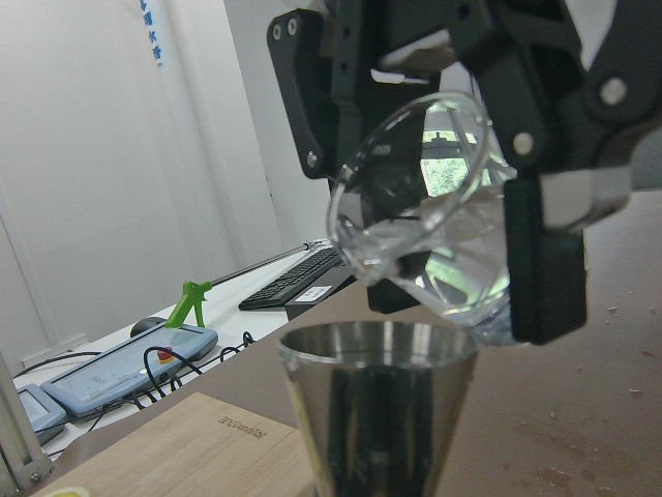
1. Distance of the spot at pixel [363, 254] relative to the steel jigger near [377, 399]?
48mm
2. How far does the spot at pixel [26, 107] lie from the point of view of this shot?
2222mm
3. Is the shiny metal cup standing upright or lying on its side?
The metal cup is standing upright.
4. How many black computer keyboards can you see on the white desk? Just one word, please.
One
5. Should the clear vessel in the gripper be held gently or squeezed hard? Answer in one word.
Gently
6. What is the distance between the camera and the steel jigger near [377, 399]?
111mm
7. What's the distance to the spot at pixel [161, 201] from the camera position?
2752mm
